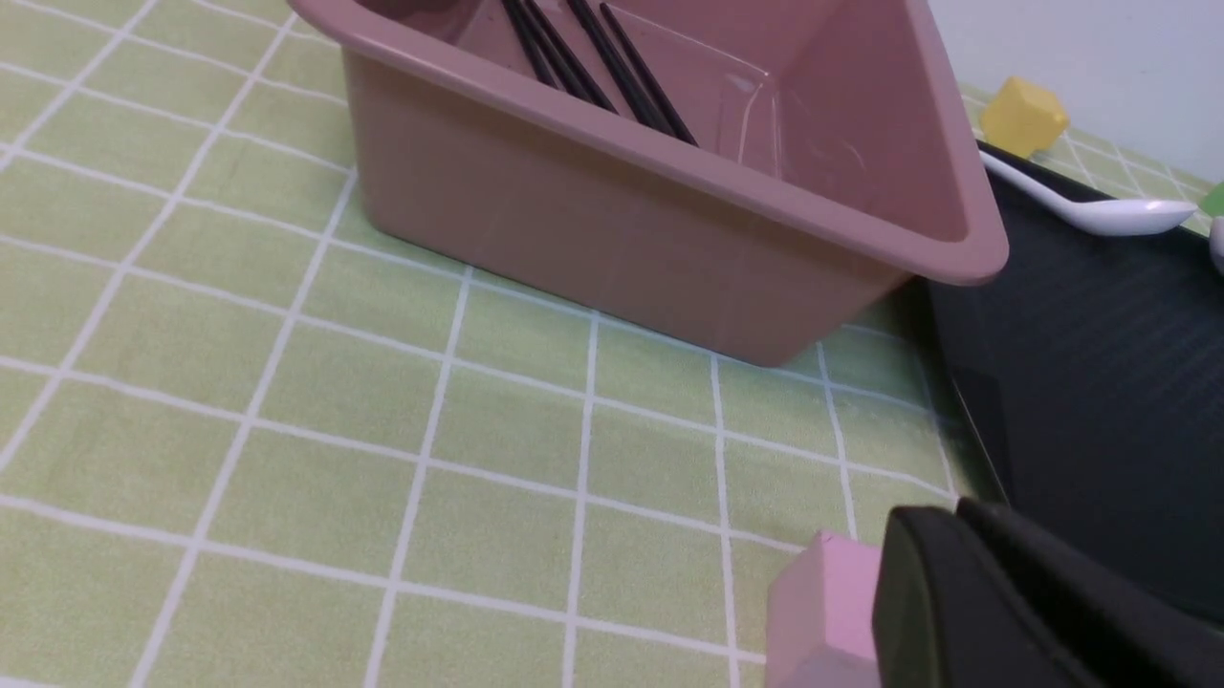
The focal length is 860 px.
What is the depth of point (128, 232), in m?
0.263
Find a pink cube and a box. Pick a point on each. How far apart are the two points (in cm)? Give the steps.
Pink cube: pixel (827, 612), depth ≈ 22.0 cm
Box: pixel (621, 230), depth ≈ 27.2 cm
Gap across the image ≈ 11.7 cm
Depth gap = 27.2 − 22.0 = 5.2 cm
Total distance = √(gap across the image² + depth gap²) = √(11.7² + 5.2²) = 12.8 cm
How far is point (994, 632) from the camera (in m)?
0.089
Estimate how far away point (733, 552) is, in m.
0.264
